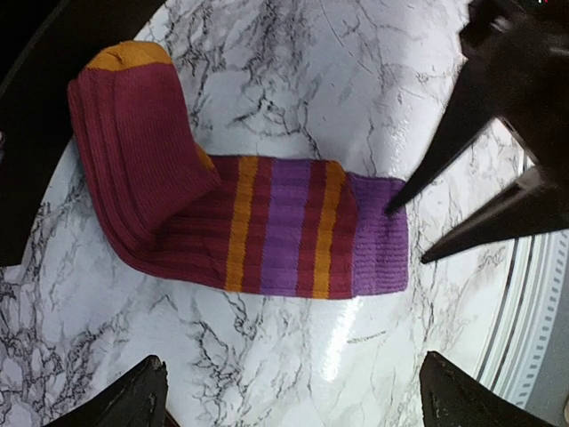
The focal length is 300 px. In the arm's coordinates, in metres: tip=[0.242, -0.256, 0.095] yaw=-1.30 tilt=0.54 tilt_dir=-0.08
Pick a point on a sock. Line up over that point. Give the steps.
Sock: at (253, 224)
Going straight down, the gripper lands at: (264, 316)
Offset right in the image ≈ -0.006 m
Offset up in the image ≈ 0.057 m
Image right, in the arm's axes = (cos(yaw), sin(yaw)) = (cos(-1.30), sin(-1.30)) = (0.267, -0.964)
Image up, in the arm's axes = (-sin(yaw), cos(yaw)) = (0.964, 0.267)
Move = offset right × image right + offset up × image up = -0.006 × (0.267, -0.964) + 0.057 × (0.964, 0.267) = (0.053, 0.021) m
New position = tip + move = (0.242, -0.256) + (0.053, 0.021) = (0.295, -0.235) m
Length of the move = √(0.053² + 0.021²) = 0.057 m
Lined up before moving (within 0.02 m)? 0.057 ≥ 0.02, so no
